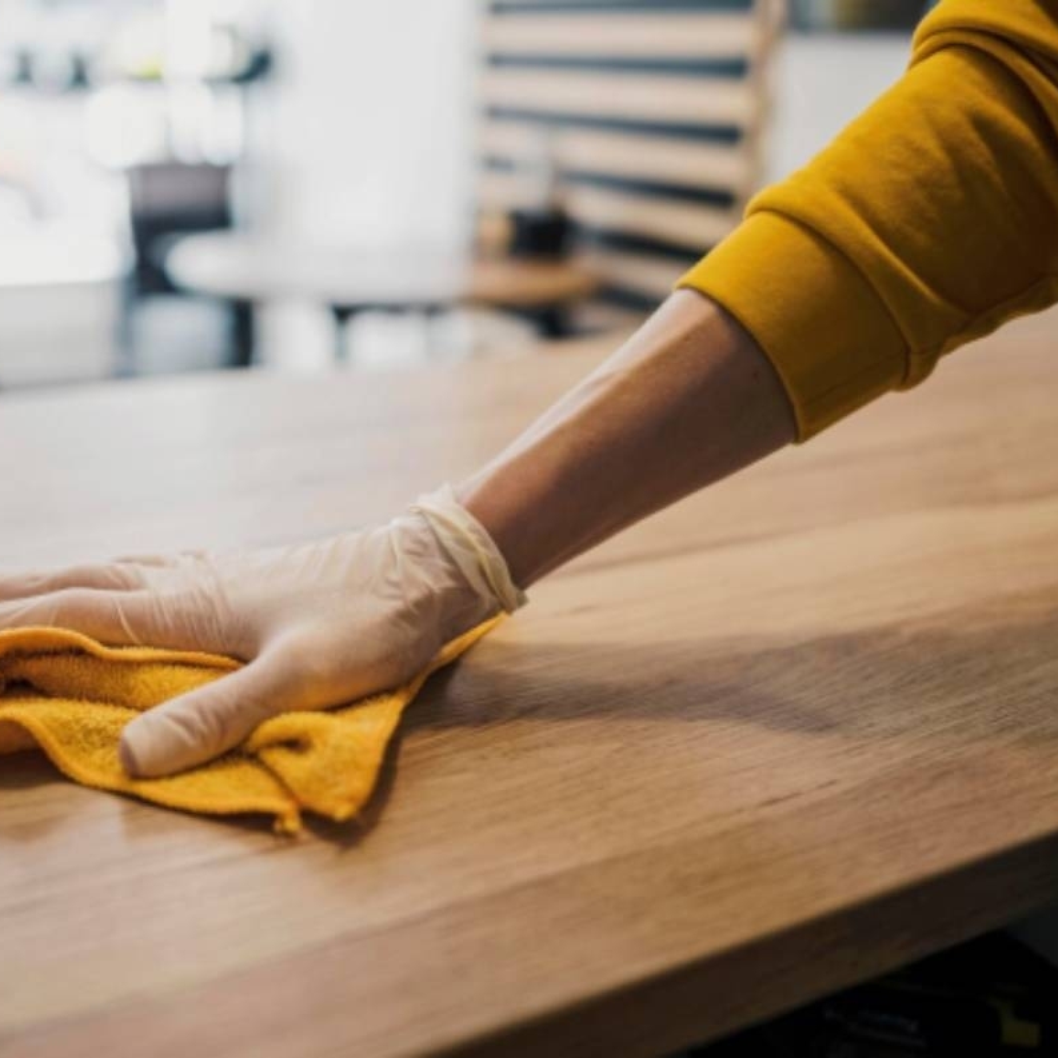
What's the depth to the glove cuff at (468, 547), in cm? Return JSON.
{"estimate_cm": 73.3}
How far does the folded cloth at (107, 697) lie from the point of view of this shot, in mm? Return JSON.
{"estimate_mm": 701}
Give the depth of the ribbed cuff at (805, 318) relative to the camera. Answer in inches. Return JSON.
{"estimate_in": 28.0}
